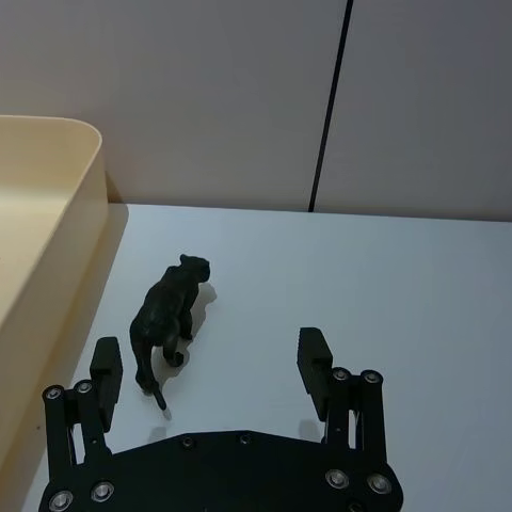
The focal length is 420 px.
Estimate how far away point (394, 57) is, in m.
0.312
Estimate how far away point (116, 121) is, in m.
0.360
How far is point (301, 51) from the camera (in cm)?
31.4
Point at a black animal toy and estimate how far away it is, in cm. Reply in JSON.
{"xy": [165, 314], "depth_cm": 24.6}
